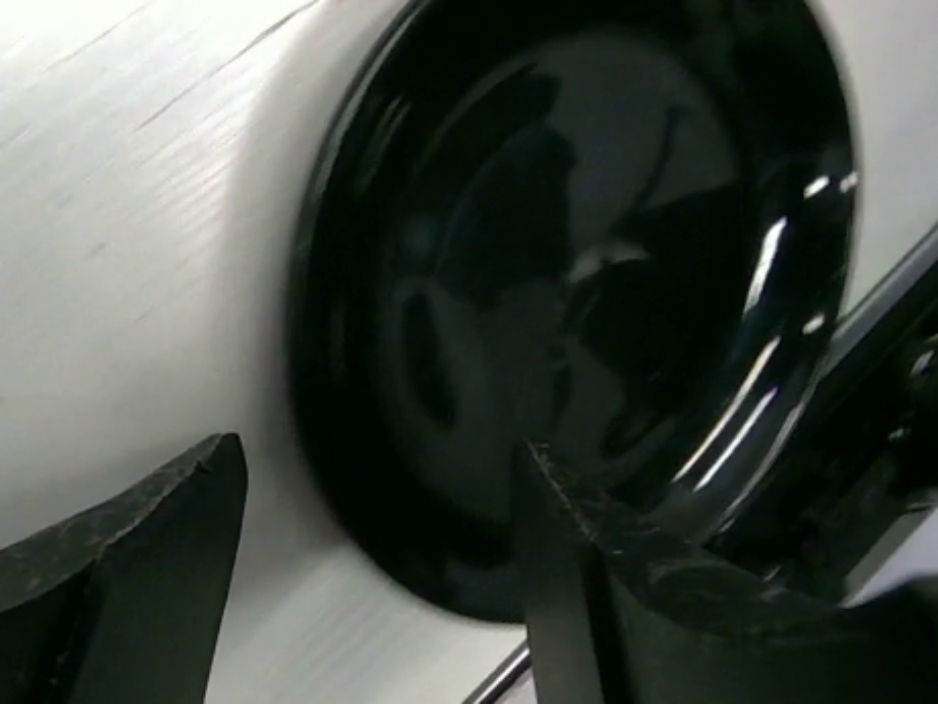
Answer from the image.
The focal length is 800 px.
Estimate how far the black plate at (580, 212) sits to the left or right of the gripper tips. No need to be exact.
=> right: 2 inches
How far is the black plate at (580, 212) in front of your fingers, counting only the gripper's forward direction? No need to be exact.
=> approx. 2 inches
